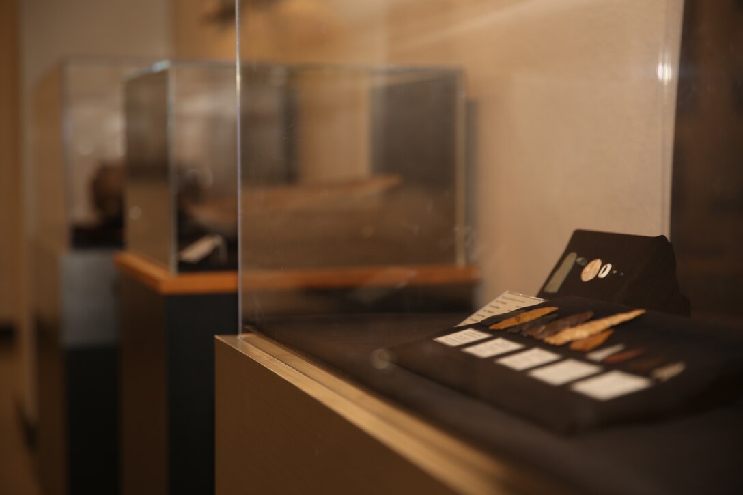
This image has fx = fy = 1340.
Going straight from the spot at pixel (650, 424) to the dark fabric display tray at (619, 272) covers 0.27m.
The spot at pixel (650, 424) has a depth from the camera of 1.37m.
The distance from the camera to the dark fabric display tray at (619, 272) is 1.59m.
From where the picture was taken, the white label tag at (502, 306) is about 1.66m away.
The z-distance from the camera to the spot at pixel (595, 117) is 1.68m.
